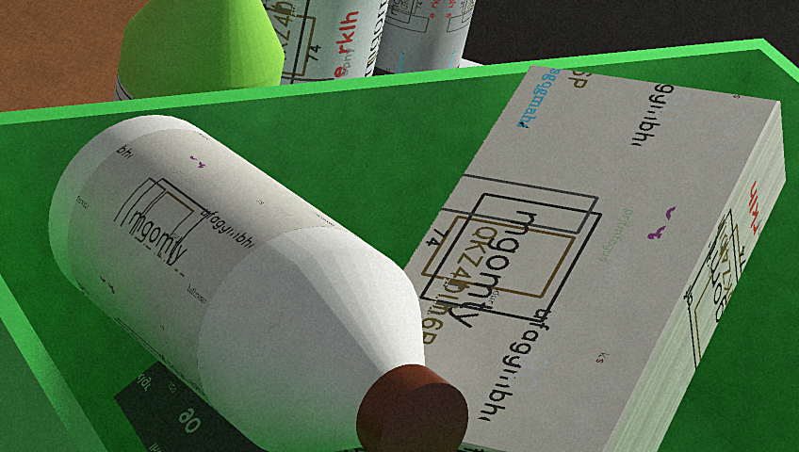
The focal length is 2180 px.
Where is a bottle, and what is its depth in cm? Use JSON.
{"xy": [250, 294], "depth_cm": 63.9}
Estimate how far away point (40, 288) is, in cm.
79.5
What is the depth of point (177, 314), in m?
0.662
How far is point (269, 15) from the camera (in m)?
1.001
